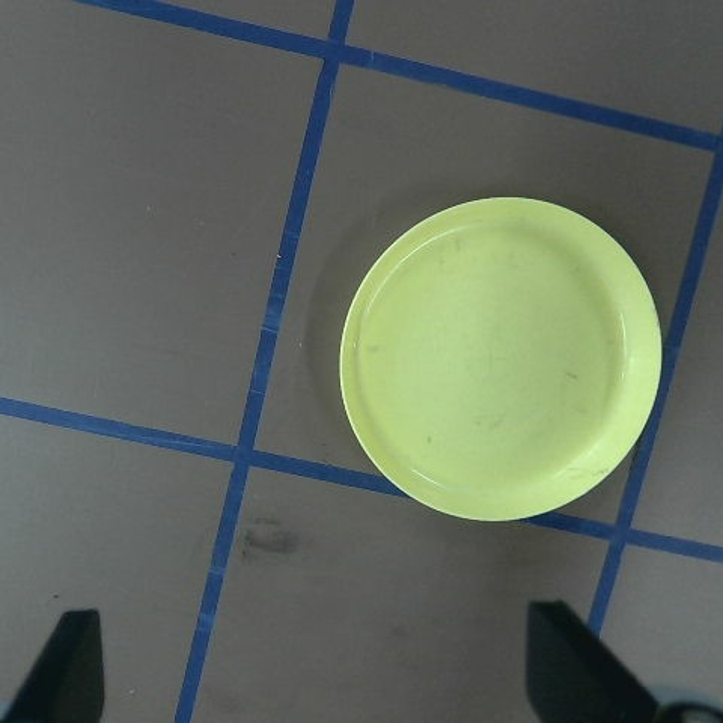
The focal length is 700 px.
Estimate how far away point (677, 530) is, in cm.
42.7
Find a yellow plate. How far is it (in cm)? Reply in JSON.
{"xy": [503, 357], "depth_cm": 40.9}
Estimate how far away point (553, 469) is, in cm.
41.4
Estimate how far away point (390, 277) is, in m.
0.40
